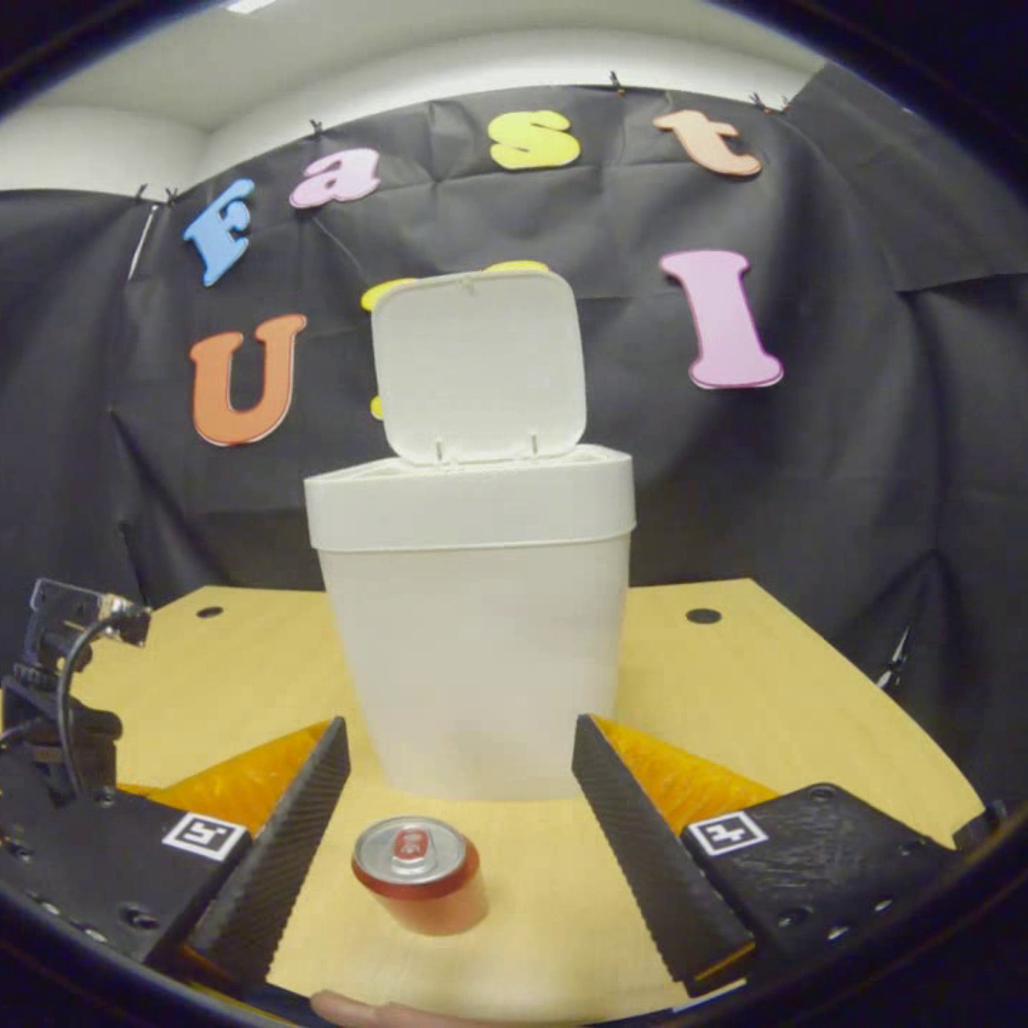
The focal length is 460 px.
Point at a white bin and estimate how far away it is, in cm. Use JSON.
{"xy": [474, 526], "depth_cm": 23.8}
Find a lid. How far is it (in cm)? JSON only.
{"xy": [480, 359], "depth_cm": 39.5}
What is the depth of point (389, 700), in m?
0.29
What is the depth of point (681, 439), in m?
0.66
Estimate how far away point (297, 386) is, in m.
0.81
